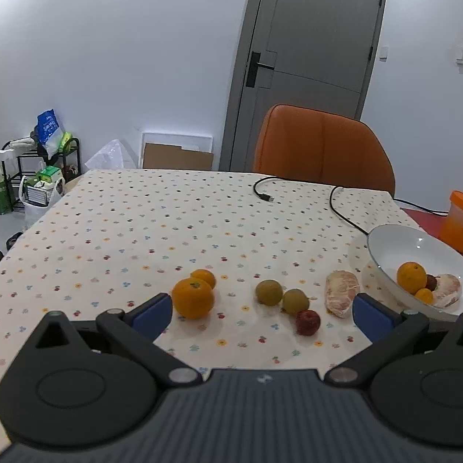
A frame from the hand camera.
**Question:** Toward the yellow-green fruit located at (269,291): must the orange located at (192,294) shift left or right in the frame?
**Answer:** right

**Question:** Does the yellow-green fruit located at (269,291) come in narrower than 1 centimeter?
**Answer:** no

